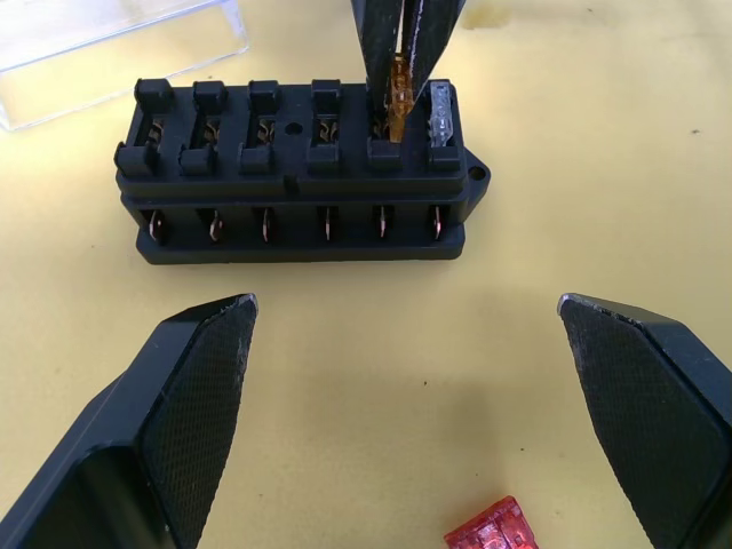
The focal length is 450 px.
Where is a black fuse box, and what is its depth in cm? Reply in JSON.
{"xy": [260, 170], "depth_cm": 10.6}
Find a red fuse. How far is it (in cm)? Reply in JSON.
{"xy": [499, 526], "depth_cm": 9.2}
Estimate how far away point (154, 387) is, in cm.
6.1
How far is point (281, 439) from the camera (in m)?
0.10
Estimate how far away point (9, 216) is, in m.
0.13
